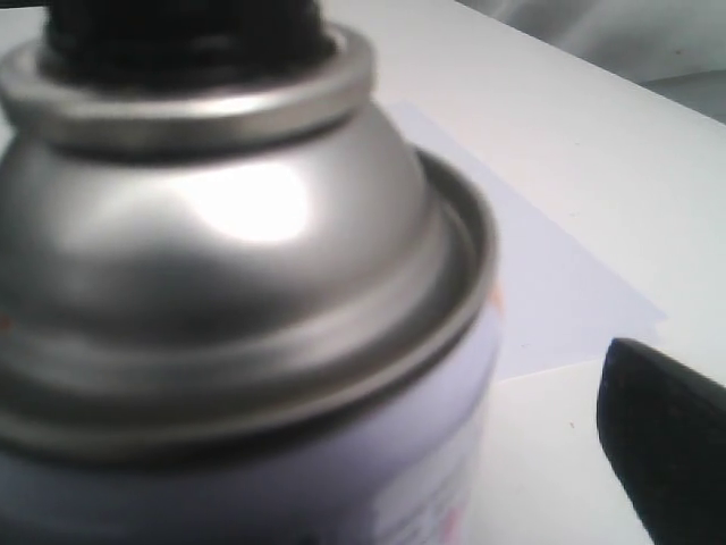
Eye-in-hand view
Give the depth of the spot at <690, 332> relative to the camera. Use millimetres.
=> 243
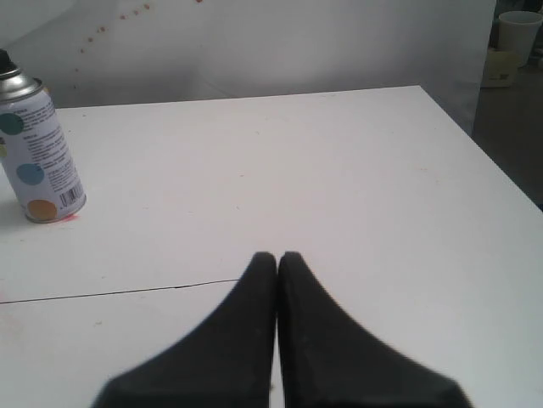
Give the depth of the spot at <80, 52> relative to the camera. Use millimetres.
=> 695
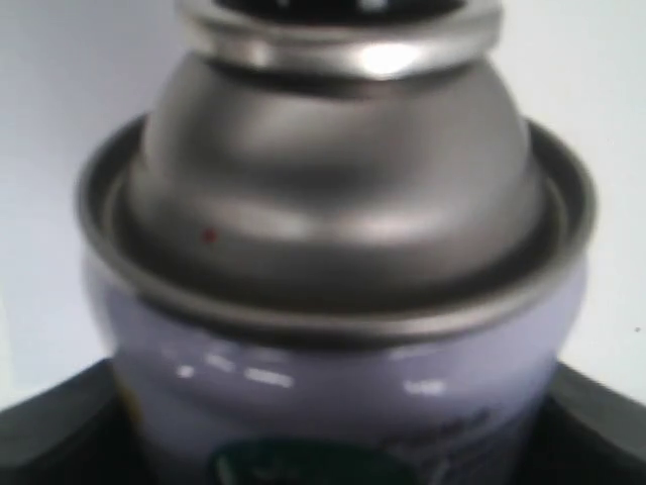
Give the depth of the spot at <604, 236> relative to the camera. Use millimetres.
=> 303
